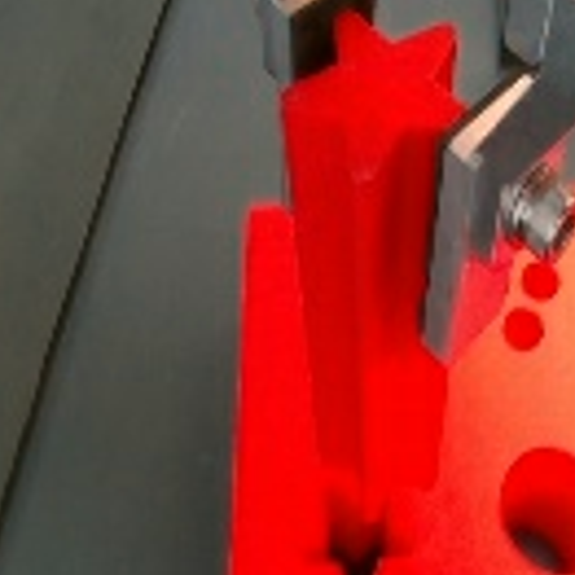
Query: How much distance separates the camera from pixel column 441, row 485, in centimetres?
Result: 22.8
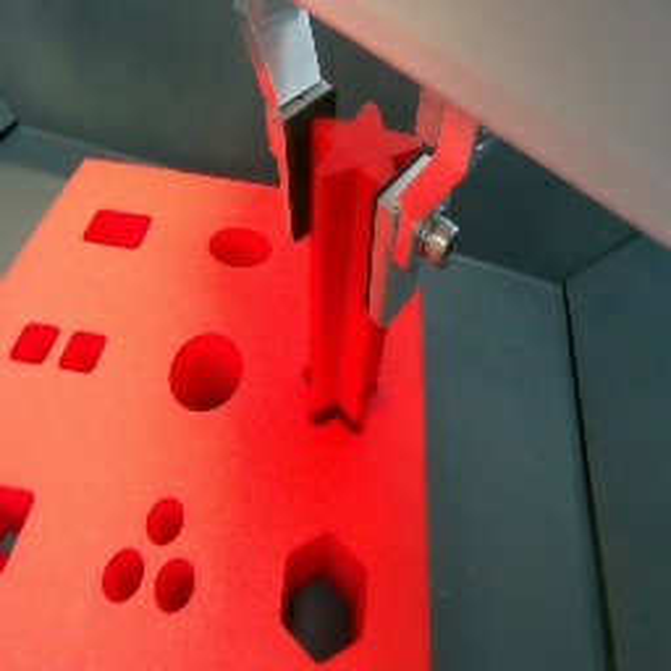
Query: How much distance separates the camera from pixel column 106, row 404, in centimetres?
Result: 18.9
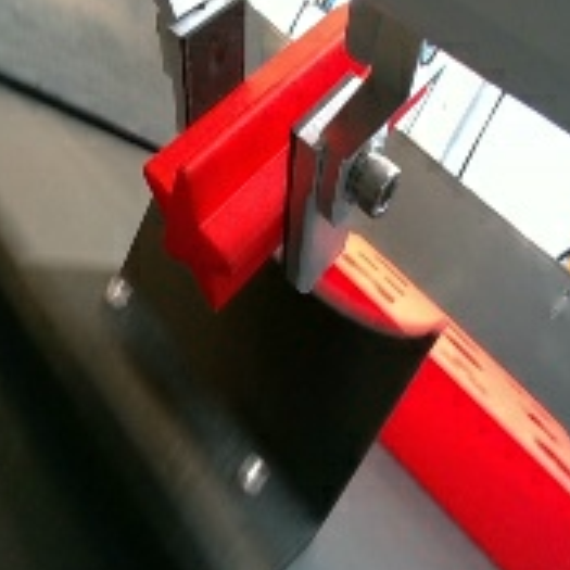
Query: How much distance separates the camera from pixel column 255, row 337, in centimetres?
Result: 19.5
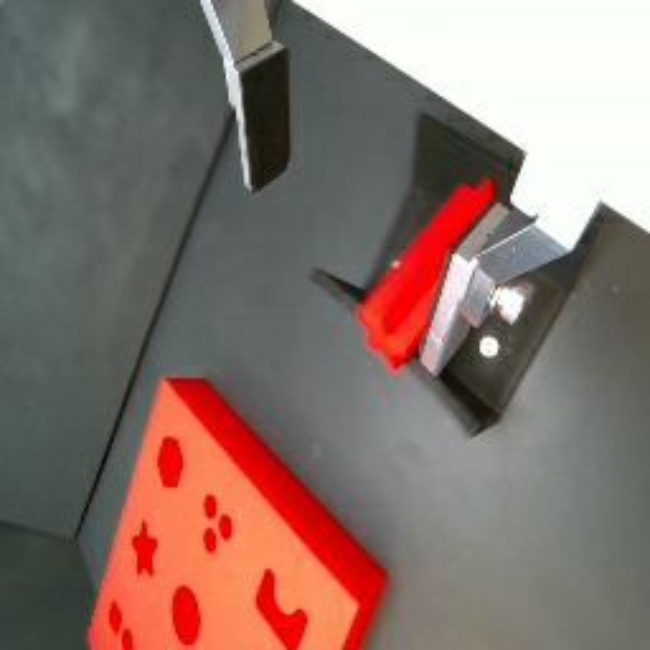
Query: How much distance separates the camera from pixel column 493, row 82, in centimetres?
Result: 7.1
